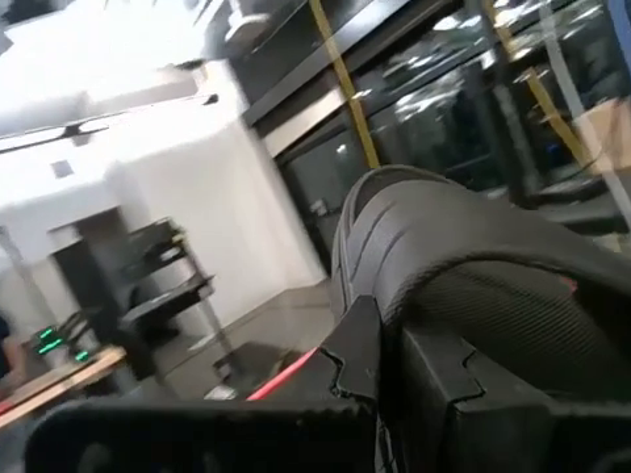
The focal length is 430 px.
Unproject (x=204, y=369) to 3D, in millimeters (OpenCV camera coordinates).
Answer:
(-934, 1130, 3650)

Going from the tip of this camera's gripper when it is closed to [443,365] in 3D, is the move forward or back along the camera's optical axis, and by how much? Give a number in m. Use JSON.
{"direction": "back", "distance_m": 0.043}

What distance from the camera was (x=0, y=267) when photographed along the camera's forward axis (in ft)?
10.088

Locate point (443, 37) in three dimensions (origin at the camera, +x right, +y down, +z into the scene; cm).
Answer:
(88.9, -138.0, 289.1)

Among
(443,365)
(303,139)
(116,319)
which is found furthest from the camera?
(303,139)

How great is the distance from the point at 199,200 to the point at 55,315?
5.003 ft

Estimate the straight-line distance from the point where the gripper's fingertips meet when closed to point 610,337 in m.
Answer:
0.076

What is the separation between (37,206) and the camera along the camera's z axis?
3326 mm

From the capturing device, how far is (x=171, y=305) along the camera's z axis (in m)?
3.003

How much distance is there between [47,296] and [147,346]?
0.866 metres

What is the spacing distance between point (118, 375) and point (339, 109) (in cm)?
261.1

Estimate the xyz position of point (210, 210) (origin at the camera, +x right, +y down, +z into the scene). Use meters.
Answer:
(-0.997, -0.246, 4.168)

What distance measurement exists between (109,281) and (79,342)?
44.6cm

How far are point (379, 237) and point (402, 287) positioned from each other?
3.2cm

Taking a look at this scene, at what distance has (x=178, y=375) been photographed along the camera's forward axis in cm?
355.3

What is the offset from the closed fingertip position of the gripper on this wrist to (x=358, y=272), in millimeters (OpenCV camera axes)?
(-5, -10, 14)

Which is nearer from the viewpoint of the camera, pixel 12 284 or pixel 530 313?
pixel 530 313

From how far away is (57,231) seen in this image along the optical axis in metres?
3.360

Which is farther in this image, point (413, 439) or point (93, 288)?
point (93, 288)

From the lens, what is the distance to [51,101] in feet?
11.129

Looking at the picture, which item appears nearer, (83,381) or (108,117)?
(83,381)

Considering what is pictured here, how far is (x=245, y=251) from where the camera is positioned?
170.21 inches

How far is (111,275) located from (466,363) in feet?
10.855

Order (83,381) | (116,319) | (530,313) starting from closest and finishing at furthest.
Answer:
(530,313) → (83,381) → (116,319)

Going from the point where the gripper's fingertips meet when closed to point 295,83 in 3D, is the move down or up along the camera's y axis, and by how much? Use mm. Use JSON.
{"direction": "up", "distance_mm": 1322}

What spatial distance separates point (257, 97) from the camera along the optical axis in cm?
399.4

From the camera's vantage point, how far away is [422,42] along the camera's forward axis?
3010 mm
